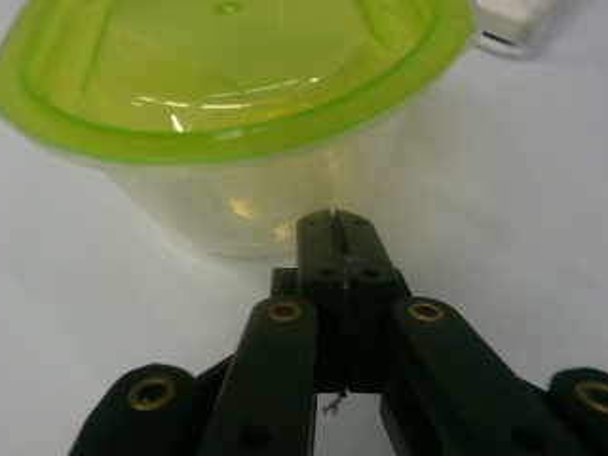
> Please tell me the depth of pixel 76,310 as seen from the camera. Answer in millimeters. Answer in JSON.
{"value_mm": 127}
> Please tell me the depth of pixel 325,306 as seen from the camera. Answer in millimeters. Answer in JSON.
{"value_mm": 78}
> Please tell me the depth of pixel 485,310 as seen from the camera. Answer in millimeters. Answer in JSON.
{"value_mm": 121}
> Please tell me the depth of pixel 0,369 as seen from the camera. Answer in millimeters. Answer in JSON.
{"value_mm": 119}
